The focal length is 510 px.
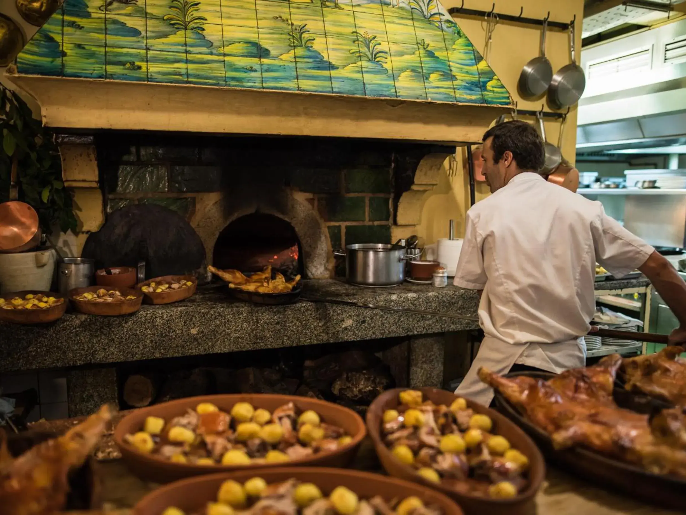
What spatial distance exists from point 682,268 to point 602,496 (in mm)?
4459

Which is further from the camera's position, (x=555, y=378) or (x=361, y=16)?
(x=361, y=16)

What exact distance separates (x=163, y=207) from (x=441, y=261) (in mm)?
1940

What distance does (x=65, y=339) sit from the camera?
255 cm

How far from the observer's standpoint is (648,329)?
181 inches

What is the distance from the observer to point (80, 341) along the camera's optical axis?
8.46 ft

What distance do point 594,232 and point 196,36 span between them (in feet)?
7.18

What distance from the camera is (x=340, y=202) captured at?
3.74 metres

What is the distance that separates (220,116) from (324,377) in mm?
1816

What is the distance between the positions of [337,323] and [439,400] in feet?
5.46

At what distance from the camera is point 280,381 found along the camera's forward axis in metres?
3.34

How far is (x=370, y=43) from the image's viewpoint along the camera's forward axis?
9.89 feet

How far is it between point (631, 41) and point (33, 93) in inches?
200

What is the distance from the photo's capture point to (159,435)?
118cm

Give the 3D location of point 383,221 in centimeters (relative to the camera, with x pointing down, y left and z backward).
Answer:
(-27, -31, -389)

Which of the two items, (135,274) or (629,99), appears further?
(629,99)

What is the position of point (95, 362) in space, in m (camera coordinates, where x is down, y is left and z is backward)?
(0.54, 1.28, -2.62)

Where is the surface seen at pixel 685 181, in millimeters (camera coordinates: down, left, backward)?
(-859, -3862, -5735)

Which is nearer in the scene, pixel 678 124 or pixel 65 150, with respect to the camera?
pixel 65 150

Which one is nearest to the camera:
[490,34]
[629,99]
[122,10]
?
[122,10]

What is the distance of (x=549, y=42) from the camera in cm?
421

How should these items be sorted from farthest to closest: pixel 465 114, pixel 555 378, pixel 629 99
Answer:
pixel 629 99
pixel 465 114
pixel 555 378

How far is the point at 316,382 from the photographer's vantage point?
345 cm
